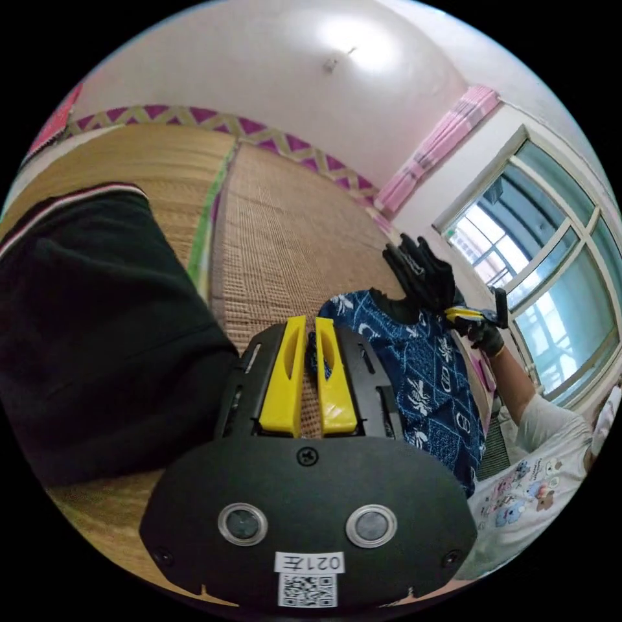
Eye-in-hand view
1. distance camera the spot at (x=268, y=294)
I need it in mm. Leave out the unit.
274
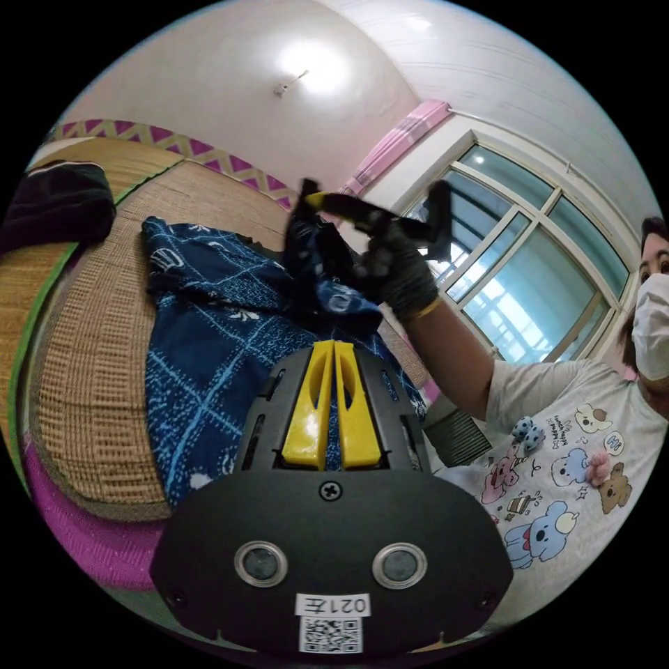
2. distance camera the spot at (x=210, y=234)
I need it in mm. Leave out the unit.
395
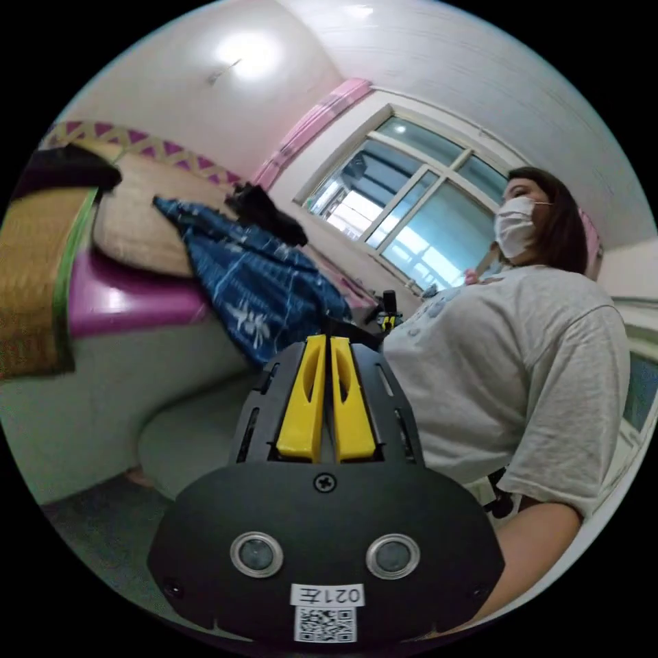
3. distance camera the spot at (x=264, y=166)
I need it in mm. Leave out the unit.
1669
